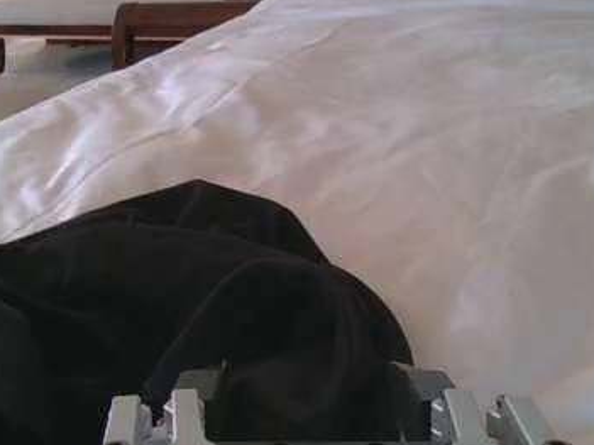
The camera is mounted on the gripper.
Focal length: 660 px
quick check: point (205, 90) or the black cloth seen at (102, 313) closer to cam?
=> black cloth seen at (102, 313)
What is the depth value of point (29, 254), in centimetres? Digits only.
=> 34.3
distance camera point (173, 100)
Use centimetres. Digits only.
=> 77.3
